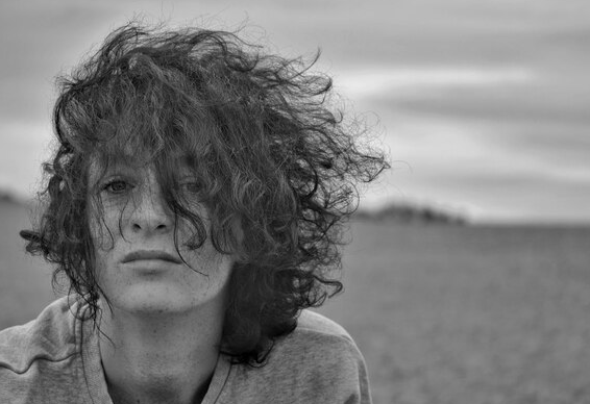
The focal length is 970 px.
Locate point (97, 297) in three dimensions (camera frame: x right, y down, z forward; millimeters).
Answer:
(-530, 256, 2589)

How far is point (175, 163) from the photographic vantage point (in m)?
2.36

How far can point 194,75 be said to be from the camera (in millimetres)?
2529

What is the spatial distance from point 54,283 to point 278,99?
90 cm

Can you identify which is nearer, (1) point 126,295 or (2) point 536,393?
(1) point 126,295

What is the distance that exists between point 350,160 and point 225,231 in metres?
0.58

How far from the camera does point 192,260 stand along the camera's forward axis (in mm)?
2381

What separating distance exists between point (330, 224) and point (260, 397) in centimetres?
54

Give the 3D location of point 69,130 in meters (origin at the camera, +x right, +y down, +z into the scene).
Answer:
(-0.59, -0.19, 2.54)

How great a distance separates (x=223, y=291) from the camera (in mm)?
2650

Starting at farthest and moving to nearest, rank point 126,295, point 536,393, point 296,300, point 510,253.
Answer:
1. point 510,253
2. point 536,393
3. point 296,300
4. point 126,295

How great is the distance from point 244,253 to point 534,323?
44.9 feet

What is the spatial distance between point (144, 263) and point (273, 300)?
515mm

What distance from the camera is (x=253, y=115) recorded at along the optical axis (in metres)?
2.52

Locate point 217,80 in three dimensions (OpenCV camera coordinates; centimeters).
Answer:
(-20, -32, 251)

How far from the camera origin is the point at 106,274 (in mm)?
2421

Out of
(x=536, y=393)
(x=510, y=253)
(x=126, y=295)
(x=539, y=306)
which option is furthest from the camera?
(x=510, y=253)

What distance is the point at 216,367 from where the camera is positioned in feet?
8.68

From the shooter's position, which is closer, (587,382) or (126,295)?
(126,295)

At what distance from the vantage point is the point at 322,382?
2697mm

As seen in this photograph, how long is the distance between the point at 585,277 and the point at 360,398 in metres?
22.0

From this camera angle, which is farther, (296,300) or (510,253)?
(510,253)

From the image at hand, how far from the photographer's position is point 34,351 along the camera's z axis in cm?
252
